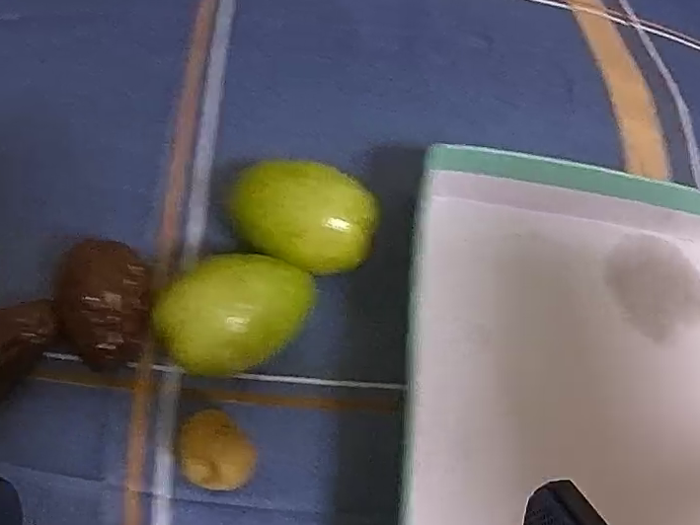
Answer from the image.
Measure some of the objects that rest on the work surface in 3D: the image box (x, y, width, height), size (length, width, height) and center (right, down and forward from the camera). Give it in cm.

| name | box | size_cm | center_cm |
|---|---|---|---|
| dark brown date | [55, 239, 95, 131] | [4.0, 2.9, 2.5] | [-8.1, 1.5, 19.0] |
| green fruit | [228, 160, 150, 114] | [4.9, 3.3, 3.0] | [-1.7, -1.2, 21.0] |

